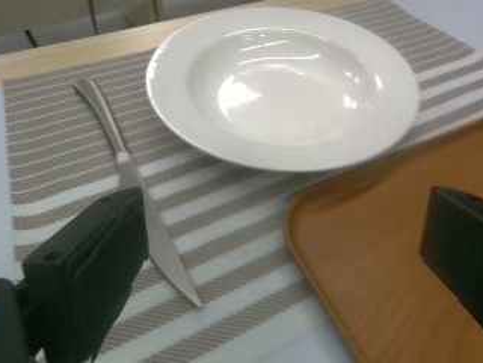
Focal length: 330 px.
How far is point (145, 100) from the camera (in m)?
0.283
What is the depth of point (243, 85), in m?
0.290
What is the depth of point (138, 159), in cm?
24.2
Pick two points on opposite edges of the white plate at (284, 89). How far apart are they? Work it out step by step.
Actual span ≈ 20.4 cm
Edges: (147, 89), (417, 89)
Apparent span = 417 - 147 = 270 px
